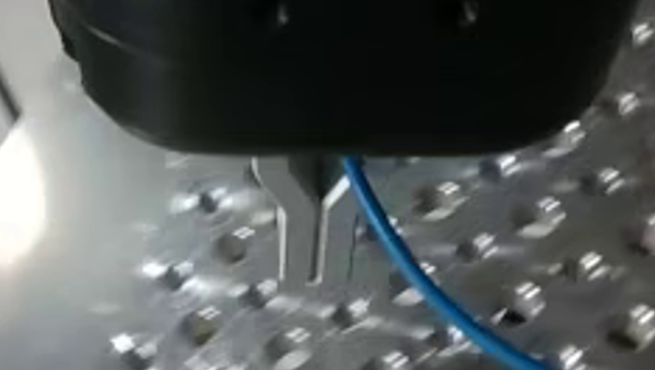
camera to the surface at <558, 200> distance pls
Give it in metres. 0.180 metres
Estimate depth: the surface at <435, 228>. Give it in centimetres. 18.1 centimetres
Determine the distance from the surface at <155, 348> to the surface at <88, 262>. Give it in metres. 0.030 metres
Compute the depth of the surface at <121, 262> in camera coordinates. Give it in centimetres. 19.0 centimetres
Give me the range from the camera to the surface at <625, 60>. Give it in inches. 7.8 inches
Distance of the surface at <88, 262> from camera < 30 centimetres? yep
